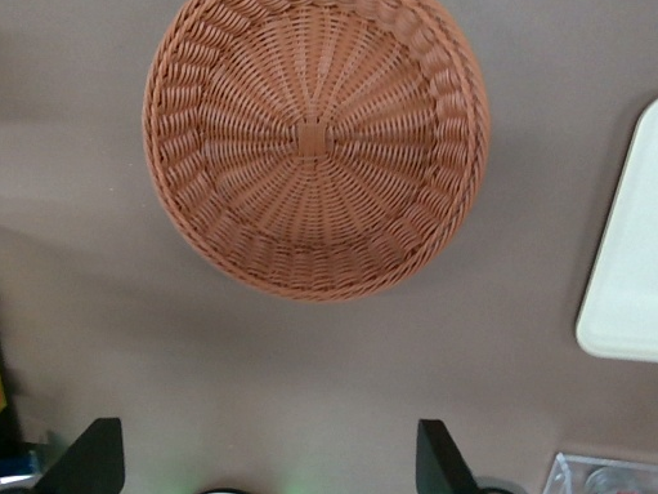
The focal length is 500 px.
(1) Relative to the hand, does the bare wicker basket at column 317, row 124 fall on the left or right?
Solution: right
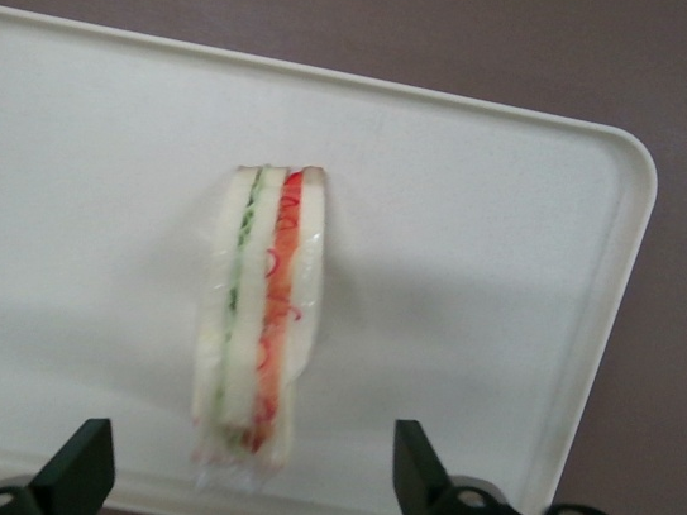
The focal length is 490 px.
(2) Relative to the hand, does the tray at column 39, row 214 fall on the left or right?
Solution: left
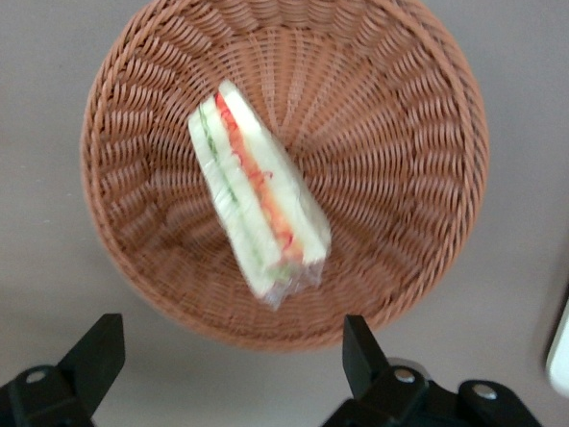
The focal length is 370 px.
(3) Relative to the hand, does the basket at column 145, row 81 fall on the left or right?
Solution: left
